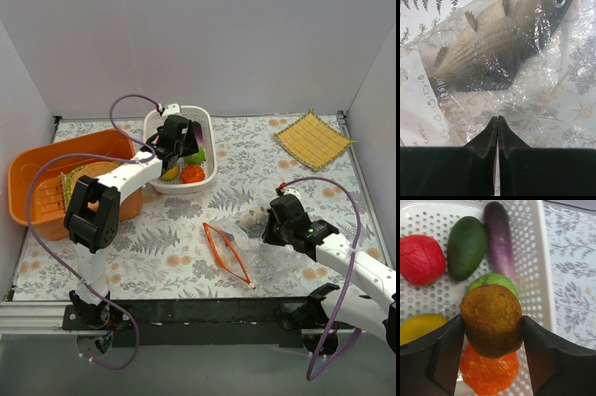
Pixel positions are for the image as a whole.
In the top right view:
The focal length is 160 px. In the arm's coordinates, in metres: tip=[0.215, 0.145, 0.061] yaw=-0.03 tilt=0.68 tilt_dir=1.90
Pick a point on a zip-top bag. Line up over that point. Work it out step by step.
Zip-top bag: pixel (564, 81)
Where the gripper would land: (509, 105)
Offset right in the picture: about 0.060 m
Offset up in the picture: about 0.032 m
Picture right, in the arm's axes = (cos(yaw), sin(yaw)) = (cos(-0.03), sin(-0.03)) = (1.000, -0.030)
Picture up, in the arm's axes = (-sin(yaw), cos(yaw)) = (0.030, 1.000)
Move = offset right * picture right + offset up * picture up = 0.060 * (1.000, -0.030) + 0.032 * (0.030, 1.000) = (0.061, 0.030) m
Target = tip + move = (0.215, 0.145) + (0.061, 0.030) = (0.276, 0.175) m
Length of the move = sqrt(0.061^2 + 0.030^2) = 0.068 m
Lined up before the move (within 0.02 m)? 0.068 >= 0.02, so no
